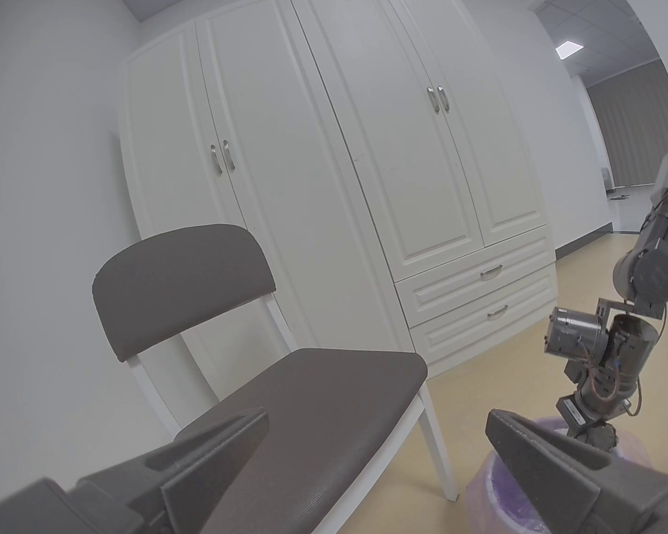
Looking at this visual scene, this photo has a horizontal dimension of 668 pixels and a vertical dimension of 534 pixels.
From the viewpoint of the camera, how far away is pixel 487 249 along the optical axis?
0.82 meters

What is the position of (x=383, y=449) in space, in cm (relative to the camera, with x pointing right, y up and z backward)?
(5.7, -23.7, -25.6)

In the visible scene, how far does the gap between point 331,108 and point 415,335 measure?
2.844 feet

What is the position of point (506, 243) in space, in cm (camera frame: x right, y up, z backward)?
(68.4, 11.4, -82.2)

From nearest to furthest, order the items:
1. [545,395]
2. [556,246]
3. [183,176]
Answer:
[545,395] → [183,176] → [556,246]

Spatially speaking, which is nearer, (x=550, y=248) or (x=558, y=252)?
(x=550, y=248)

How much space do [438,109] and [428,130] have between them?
108 millimetres

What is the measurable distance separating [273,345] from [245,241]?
1.346 feet

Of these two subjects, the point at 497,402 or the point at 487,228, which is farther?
the point at 487,228

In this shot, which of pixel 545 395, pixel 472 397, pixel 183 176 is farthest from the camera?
pixel 183 176

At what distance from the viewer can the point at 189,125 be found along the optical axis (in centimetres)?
74.6

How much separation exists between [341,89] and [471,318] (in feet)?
3.24

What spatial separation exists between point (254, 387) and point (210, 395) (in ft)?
2.87

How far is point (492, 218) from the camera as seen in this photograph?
0.82m

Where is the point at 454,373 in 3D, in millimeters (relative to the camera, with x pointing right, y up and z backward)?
(482, -429, -840)

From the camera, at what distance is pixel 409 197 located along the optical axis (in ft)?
2.63

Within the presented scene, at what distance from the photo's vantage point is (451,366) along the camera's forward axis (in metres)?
0.87

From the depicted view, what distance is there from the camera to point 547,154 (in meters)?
1.31

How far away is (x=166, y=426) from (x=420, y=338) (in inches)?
32.31

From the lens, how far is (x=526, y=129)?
128.4 cm

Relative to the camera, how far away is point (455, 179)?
800 millimetres

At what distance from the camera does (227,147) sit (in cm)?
76.1
